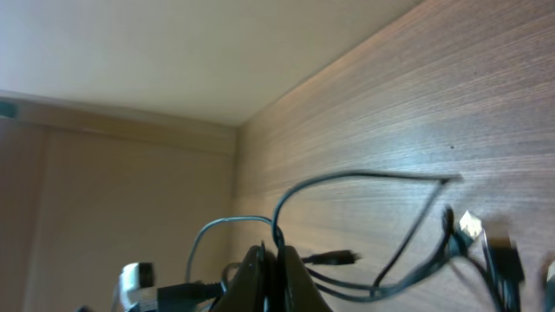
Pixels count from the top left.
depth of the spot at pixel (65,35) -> 55 cm
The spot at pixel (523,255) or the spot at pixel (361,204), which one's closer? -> the spot at pixel (523,255)
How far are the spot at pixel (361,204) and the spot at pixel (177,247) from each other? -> 76 cm
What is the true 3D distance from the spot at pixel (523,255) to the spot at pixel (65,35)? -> 78 cm
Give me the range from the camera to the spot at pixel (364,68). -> 49 cm
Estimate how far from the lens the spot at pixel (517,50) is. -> 28 cm
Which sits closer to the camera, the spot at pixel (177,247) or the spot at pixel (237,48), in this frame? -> the spot at pixel (237,48)
